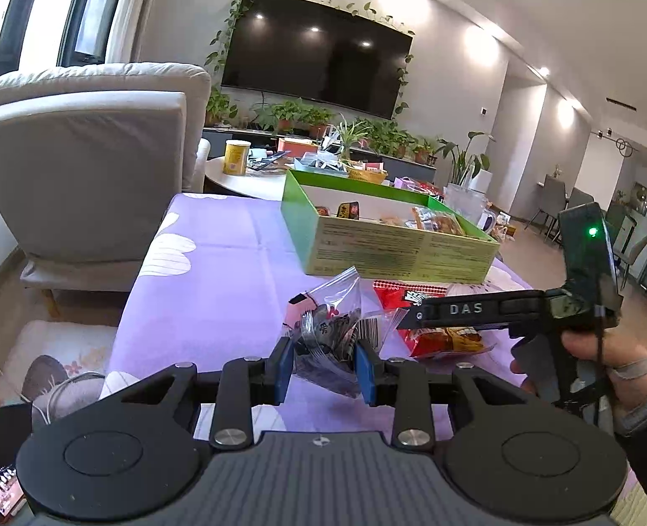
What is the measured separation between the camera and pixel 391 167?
9.312 ft

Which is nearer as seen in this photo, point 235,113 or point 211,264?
point 211,264

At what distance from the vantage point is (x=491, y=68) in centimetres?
277.1

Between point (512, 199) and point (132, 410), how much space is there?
15.678 ft

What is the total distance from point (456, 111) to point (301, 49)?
70.63 inches

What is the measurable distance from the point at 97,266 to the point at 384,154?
262.4 centimetres

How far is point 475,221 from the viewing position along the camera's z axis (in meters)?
0.561

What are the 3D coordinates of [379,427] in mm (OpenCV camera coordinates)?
(37, 107, 184)

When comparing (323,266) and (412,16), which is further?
(412,16)

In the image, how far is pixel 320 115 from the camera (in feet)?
8.231

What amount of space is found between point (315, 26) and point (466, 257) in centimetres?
263.8

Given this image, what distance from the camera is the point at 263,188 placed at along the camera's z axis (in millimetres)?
959

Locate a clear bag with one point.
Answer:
(330, 327)

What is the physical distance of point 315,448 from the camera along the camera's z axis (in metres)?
0.056

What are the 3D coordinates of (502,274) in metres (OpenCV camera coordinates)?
(0.315, 0.018, 0.489)

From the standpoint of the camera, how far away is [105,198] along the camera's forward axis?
573 millimetres

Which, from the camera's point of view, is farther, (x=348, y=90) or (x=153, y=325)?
(x=348, y=90)

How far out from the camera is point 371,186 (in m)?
0.534
